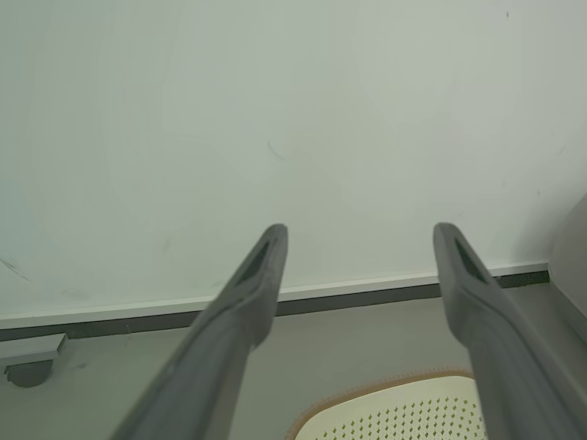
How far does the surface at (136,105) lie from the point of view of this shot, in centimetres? 57.5 cm
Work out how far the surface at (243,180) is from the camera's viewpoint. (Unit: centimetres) 63.6 cm
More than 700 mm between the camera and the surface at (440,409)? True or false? false
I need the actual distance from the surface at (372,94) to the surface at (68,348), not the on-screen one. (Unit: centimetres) 69.2 cm
